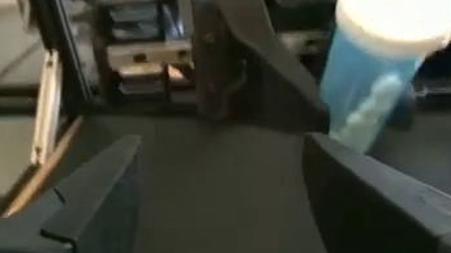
Input: which direction should the robot hand go, and how much, to face the bluish bottle at (396, 0) straight on
A rough figure will do. Reply in plain English.
Output: Approximately 0.04 m to the right and 0.04 m up.
